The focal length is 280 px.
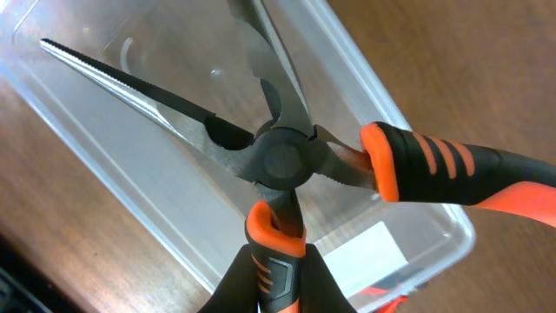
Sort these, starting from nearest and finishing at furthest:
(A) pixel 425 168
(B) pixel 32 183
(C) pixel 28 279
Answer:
(A) pixel 425 168 < (B) pixel 32 183 < (C) pixel 28 279

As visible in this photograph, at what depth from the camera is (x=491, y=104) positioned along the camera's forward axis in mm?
265

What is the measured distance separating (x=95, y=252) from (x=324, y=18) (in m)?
0.366

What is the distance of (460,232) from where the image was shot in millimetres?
200

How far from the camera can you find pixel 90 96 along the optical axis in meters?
0.286

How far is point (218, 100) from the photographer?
279mm

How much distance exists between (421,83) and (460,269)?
0.693 ft

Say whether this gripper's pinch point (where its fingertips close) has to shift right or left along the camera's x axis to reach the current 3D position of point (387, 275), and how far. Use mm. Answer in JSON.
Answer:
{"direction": "right", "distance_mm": 89}

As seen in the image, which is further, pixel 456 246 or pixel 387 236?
pixel 387 236

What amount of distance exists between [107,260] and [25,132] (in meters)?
0.170

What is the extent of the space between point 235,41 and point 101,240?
0.909 ft

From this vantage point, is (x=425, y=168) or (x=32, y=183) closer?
(x=425, y=168)

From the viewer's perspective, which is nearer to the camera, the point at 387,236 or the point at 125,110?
the point at 387,236

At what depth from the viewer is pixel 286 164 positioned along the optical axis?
0.072m

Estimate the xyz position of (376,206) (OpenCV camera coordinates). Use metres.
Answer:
(0.107, 0.054, 0.297)

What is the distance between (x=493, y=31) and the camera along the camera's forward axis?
0.249 metres

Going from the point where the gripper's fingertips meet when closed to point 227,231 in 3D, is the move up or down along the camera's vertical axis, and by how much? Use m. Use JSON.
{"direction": "down", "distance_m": 0.051}

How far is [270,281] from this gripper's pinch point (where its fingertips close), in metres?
0.015

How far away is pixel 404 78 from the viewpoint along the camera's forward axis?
0.861ft

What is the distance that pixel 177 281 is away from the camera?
0.340 m

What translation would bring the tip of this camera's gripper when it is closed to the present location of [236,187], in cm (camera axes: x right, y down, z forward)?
(-4.1, -0.1, 20.6)

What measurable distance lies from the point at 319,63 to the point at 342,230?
176 millimetres

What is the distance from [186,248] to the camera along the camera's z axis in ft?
1.070

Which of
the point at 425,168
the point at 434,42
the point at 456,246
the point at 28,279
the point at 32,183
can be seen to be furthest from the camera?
the point at 28,279

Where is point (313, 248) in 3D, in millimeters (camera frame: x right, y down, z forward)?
(12, 29, 87)

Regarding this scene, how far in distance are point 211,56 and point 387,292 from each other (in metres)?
0.252

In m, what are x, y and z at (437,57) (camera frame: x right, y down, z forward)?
(0.148, -0.089, 0.256)
